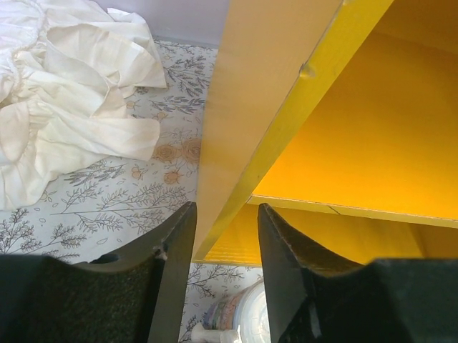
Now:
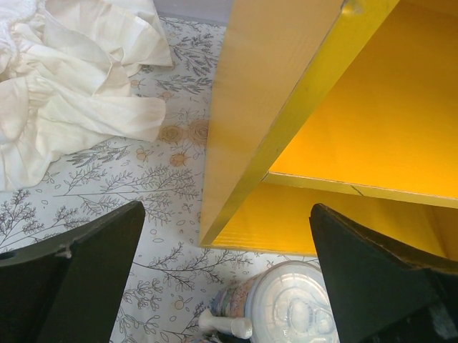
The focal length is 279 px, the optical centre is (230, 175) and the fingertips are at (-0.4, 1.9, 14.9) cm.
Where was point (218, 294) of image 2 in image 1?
[210, 307]
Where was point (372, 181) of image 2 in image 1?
[347, 201]
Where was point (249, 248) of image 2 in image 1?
[240, 262]
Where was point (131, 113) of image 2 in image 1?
[127, 133]
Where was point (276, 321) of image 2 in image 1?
[262, 333]
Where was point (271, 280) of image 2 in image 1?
[257, 293]
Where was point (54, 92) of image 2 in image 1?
[53, 115]
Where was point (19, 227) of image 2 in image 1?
[17, 245]
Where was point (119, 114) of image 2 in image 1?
[116, 135]
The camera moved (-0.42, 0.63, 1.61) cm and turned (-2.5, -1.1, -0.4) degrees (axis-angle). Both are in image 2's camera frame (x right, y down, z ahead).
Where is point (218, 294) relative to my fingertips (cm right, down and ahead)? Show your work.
Match in image 1: (210, 307)
Lens distortion: small
Corrected for the turn = (210, 307) rotated by (2.5, 1.1, 0.4) degrees = (215, 292)
Parallax in x = 215 - 218 = -3 px, too small to triangulate
Depth by eye ≈ 28.2 cm
Right of the camera = (x - centre x) × depth / focal length = (218 - 230) × 28.2 / 279 = -1.2 cm
Down from the camera = (y - centre y) × depth / focal length = (294 - 175) × 28.2 / 279 = 12.0 cm
From the fingertips = (right, down, depth) - fingertips = (-1.2, 12.0, 28.2) - (-0.4, 1.9, 14.9) = (-0.8, 10.1, 13.3) cm
Between the fingers? no
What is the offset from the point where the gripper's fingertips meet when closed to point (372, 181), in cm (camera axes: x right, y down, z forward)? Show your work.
Match in image 1: (347, 201)
Lens distortion: small
Corrected for the turn = (347, 201) rotated by (2.5, 1.1, 0.4) degrees = (353, 190)
Parallax in x = 353 - 372 = -19 px
Pixels from centre = 353 - 230 = 123 px
Depth = (focal length × move right - pixels from centre × move ahead) / parallax = (279 × (-0.42) - 123 × 1.61) / (-19) = (-117.18 - 198.03) / (-19) = -315.21 / (-19) = 16.6 cm
Right of the camera = (x - centre x) × depth / focal length = (372 - 230) × 16.6 / 279 = 8.4 cm
Down from the camera = (y - centre y) × depth / focal length = (181 - 175) × 16.6 / 279 = 0.4 cm
From the fingertips = (right, down, depth) - fingertips = (8.4, 0.4, 16.6) - (-0.4, 1.9, 14.9) = (8.8, -1.5, 1.7) cm
Between the fingers? no
